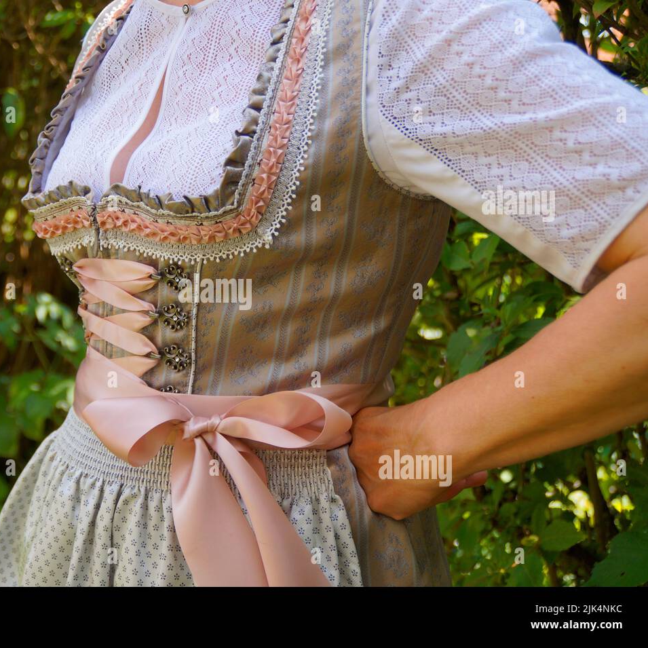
Operator: Give an estimate of the distance between the gathered skirt at x=139, y=529 and the smocked waistband at x=156, y=471.
Robot: approx. 5.4 cm
